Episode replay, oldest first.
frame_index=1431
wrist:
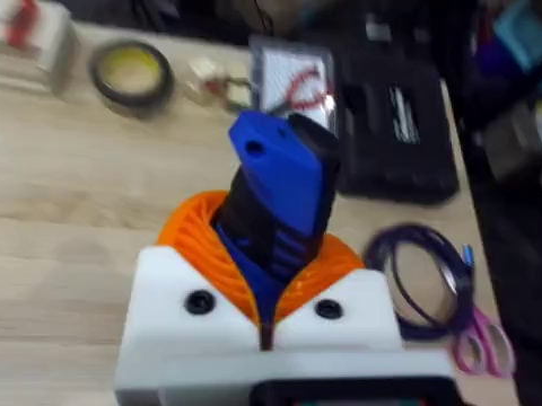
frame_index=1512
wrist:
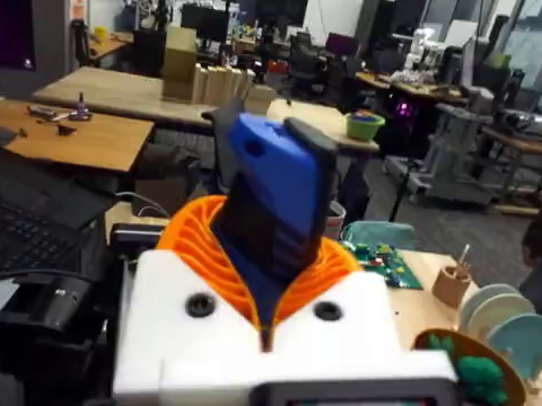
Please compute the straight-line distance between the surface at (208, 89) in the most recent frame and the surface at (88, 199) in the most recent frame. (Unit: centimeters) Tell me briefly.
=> My estimate is 173.4 cm.
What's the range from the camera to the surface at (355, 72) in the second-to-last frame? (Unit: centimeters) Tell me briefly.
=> It's 62.3 cm away.
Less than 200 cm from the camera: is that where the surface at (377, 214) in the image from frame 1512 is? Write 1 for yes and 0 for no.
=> 0
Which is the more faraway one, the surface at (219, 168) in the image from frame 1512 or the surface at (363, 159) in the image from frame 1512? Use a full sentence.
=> The surface at (363, 159) in the image from frame 1512 is further.
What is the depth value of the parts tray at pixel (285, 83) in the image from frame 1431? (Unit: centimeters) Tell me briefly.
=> It's 60.9 cm away.
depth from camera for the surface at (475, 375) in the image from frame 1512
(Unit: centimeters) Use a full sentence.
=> The camera is 53.5 cm from the surface at (475, 375) in the image from frame 1512.
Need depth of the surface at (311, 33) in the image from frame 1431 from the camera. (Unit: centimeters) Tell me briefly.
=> Somewhere near 188.2 cm.
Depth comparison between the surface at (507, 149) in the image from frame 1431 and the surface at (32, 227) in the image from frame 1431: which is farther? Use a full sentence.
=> My answer is the surface at (507, 149) in the image from frame 1431.
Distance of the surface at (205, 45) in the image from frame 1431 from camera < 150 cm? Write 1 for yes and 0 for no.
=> 1
